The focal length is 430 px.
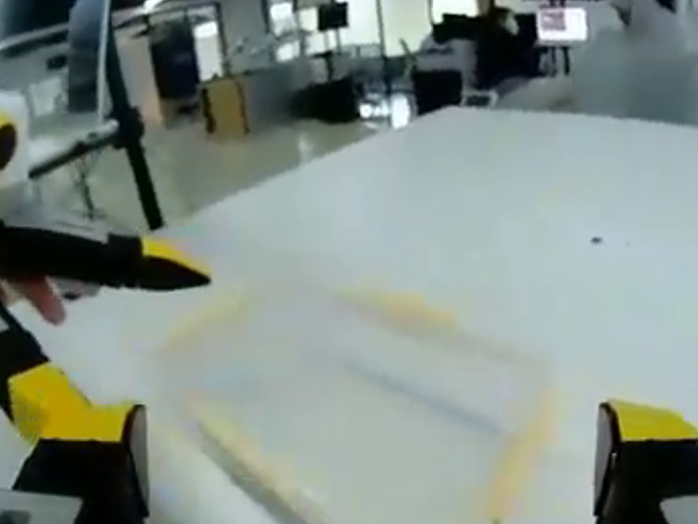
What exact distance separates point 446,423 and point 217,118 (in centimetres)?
493.0

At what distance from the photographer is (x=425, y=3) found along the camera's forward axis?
182.93 inches

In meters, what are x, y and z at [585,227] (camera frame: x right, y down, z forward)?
(0.245, -0.030, 0.396)

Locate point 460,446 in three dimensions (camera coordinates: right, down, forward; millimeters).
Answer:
(59, 102, 214)

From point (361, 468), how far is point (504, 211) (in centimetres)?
34.3

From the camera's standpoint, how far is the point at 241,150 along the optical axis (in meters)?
4.070

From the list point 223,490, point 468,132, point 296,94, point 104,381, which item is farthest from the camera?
point 296,94

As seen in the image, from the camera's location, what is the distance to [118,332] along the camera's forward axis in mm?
349

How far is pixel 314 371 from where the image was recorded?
28.6 centimetres

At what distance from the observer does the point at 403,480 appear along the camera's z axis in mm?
201

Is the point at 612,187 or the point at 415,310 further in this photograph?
the point at 612,187

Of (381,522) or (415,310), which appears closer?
(381,522)

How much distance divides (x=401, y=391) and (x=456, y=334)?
0.065 metres

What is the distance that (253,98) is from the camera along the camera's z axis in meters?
4.436

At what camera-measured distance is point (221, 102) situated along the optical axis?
14.646 ft

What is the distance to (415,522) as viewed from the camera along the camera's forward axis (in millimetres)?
178

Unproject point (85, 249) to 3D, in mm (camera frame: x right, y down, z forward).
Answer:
(-151, -2, 213)

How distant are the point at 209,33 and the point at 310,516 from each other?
5.712m

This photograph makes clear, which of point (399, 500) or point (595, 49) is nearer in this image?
point (399, 500)

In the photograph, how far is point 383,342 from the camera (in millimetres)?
302

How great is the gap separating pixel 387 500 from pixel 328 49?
5.320m

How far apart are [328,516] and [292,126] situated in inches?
190.67

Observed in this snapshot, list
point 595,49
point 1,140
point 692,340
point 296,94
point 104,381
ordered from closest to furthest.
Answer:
point 1,140 < point 692,340 < point 104,381 < point 595,49 < point 296,94
